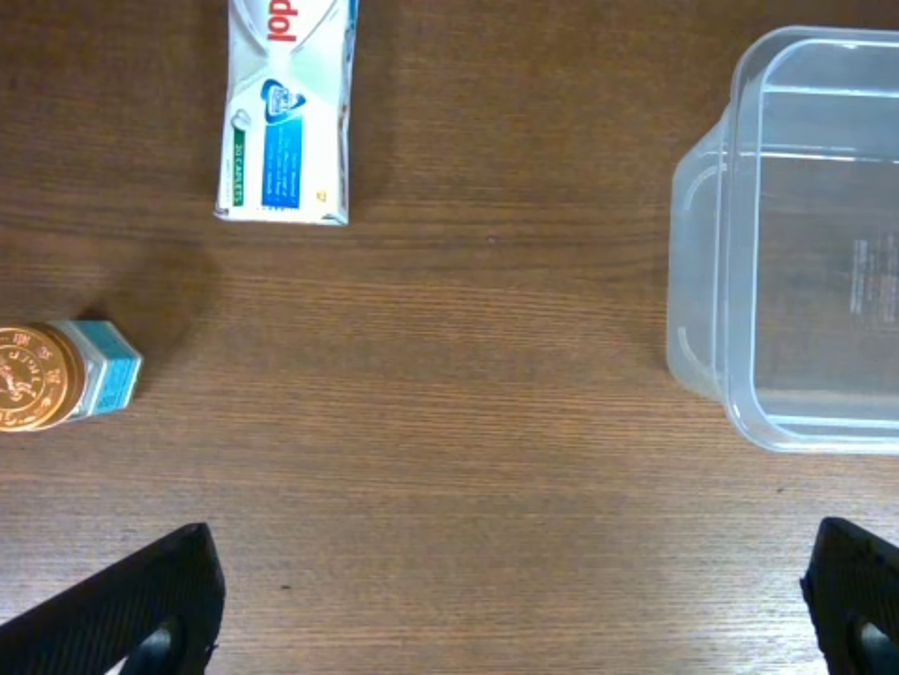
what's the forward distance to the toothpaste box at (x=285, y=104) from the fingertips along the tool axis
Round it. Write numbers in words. nineteen centimetres
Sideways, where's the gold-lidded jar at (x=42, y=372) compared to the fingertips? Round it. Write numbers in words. left seventeen centimetres
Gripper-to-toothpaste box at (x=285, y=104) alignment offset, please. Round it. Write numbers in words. left nine centimetres / up five centimetres
